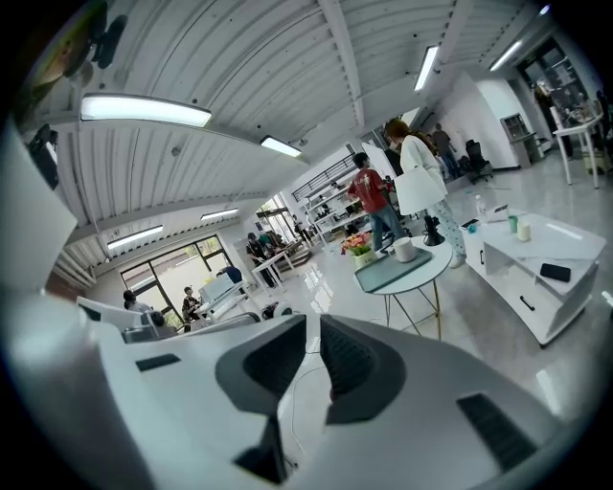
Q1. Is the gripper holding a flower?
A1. No, it's holding nothing

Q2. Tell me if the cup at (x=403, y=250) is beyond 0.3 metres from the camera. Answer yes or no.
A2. yes

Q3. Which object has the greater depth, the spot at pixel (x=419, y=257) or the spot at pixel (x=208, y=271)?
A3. the spot at pixel (x=208, y=271)

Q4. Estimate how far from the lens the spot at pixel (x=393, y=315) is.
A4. around 1.10 metres

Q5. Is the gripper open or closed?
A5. The gripper is slightly open, with a narrow gap between its fingers.

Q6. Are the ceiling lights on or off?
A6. On

